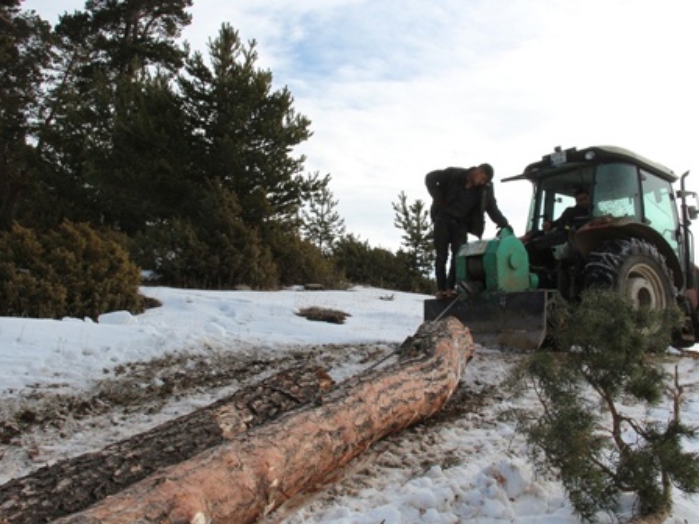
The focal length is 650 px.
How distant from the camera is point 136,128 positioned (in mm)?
16101

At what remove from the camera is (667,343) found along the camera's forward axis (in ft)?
9.31

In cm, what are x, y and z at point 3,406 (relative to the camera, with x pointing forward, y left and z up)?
(463, 244, -102)

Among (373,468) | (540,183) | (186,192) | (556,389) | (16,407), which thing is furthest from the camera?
(186,192)

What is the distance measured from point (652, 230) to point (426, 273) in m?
14.0

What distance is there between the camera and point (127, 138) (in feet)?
54.1

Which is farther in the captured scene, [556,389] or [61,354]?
[61,354]

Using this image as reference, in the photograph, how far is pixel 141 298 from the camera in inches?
372

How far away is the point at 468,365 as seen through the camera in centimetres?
611

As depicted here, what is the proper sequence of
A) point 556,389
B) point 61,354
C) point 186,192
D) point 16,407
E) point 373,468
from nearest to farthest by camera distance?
point 556,389 → point 373,468 → point 16,407 → point 61,354 → point 186,192

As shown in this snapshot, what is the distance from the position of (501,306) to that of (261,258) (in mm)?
7923

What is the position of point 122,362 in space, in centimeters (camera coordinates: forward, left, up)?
(589, 205, -91)

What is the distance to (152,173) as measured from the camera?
627 inches

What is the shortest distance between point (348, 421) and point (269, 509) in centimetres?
75

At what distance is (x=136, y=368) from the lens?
5776 millimetres

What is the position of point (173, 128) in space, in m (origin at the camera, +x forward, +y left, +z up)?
(16.34, 4.39, 3.34)

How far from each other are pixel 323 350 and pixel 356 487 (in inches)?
140

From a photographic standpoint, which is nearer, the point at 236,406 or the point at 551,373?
the point at 551,373

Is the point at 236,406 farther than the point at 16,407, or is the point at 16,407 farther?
the point at 16,407

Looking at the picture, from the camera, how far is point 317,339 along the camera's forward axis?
300 inches

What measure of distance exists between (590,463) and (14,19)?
25425 millimetres

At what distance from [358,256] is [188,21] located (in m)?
12.6

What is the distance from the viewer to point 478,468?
345 centimetres
